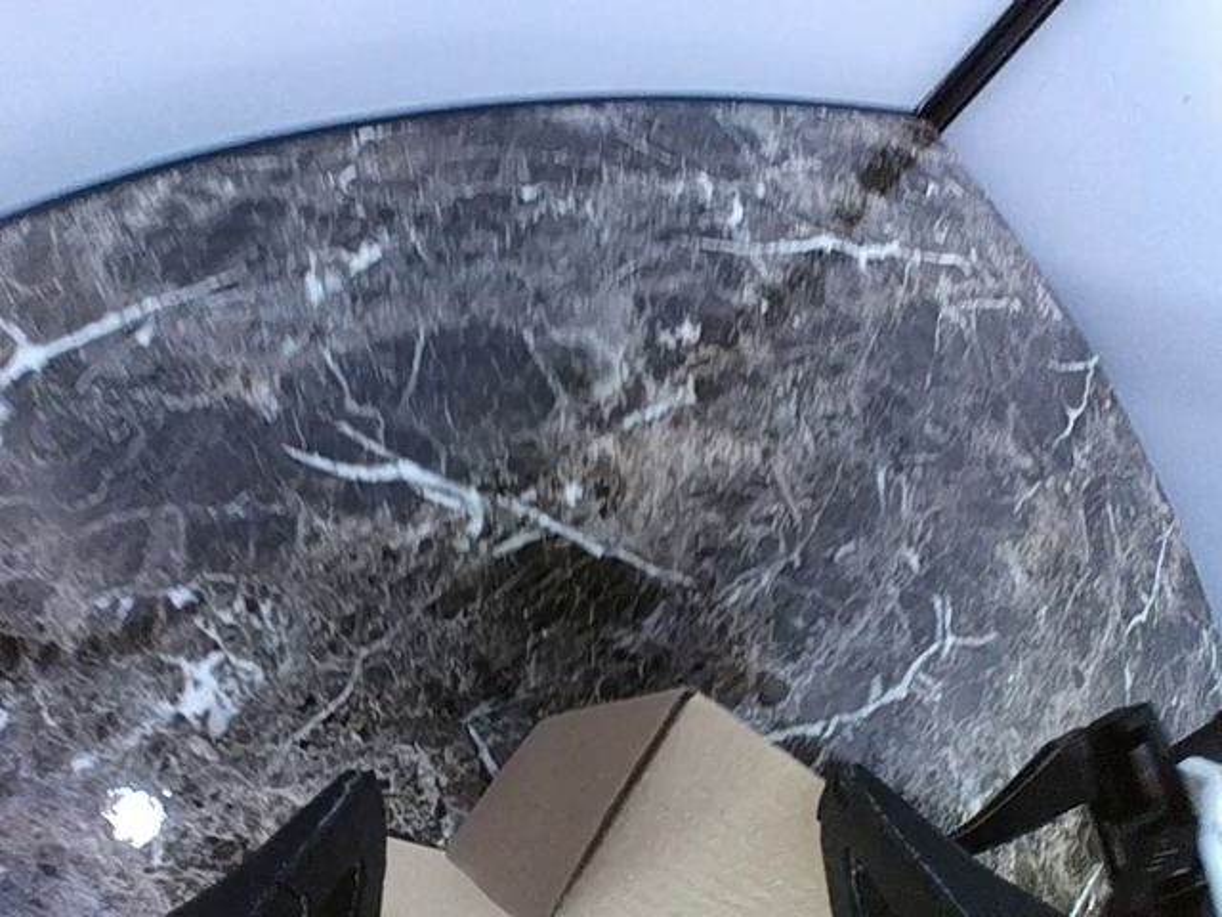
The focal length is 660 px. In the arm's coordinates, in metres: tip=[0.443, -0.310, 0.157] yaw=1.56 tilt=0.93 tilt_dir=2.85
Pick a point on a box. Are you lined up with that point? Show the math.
Box: pixel (642, 807)
Spot straight below the gripper: (475, 782)
Gap right in the image ≈ 0.018 m
Gap up in the image ≈ -0.003 m
Image right, in the arm's axes = (cos(yaw), sin(yaw)) = (cos(1.56), sin(1.56)) = (0.011, 1.000)
Image up, in the arm's axes = (-sin(yaw), cos(yaw)) = (-1.000, 0.011)
Move = gap right * image right + gap up * image up = 0.018 * (0.011, 1.000) + (-0.003) * (-1.000, 0.011) = (0.003, 0.018) m
Goal = tip + move = (0.443, -0.310) + (0.003, 0.018) = (0.446, -0.292) m
Distance to move = sqrt(0.003^2 + 0.018^2) = 0.018 m
Lined up (within 0.02 m)? 0.018 < 0.02, so yes
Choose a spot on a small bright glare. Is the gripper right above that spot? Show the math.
Small bright glare: pixel (134, 812)
Spot straight below the gripper: (475, 782)
Gap right in the image ≈ -0.121 m
Gap up in the image ≈ -0.026 m
Image right, in the arm's axes = (cos(yaw), sin(yaw)) = (cos(1.56), sin(1.56)) = (0.011, 1.000)
Image up, in the arm's axes = (-sin(yaw), cos(yaw)) = (-1.000, 0.011)
Move = gap right * image right + gap up * image up = -0.121 * (0.011, 1.000) + (-0.026) * (-1.000, 0.011) = (0.025, -0.121) m
Goal = tip + move = (0.443, -0.310) + (0.025, -0.121) = (0.468, -0.431) m
Distance to move = sqrt(0.025^2 + (-0.121)^2) = 0.124 m
Lined up (within 0.02 m)? 0.124 >= 0.02, so no
